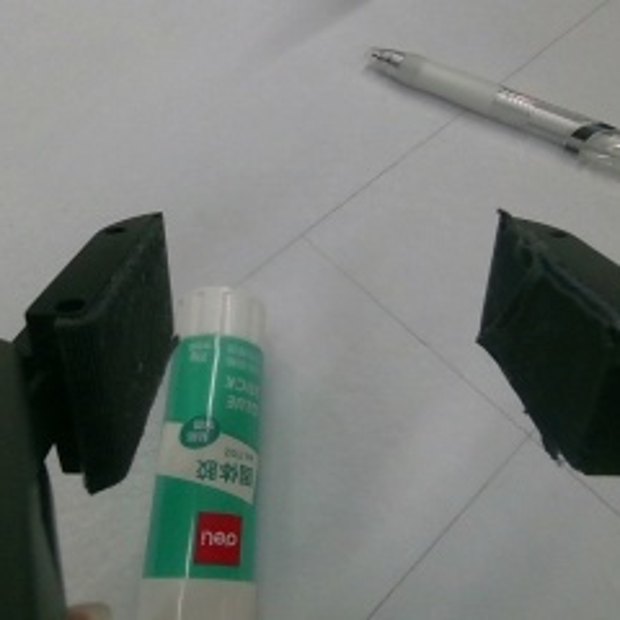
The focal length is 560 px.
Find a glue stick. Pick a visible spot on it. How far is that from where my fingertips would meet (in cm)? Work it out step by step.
Where the fingertips would meet: at (316, 285), depth ≈ 10.8 cm
Glue stick: at (207, 455), depth ≈ 12.8 cm
Forward = object depth - fingertip depth = 12.8 - 10.8 = 2.0 cm
Right of the fingertips ≈ -2.4 cm
Down from the fingertips ≈ 3.8 cm
Distance = √(forward² + right² + down²) = √(2.0² + (-2.4)² + 3.8²) = 4.9 cm
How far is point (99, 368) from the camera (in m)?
0.078
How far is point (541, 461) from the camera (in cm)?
15.2
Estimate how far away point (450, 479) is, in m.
0.149
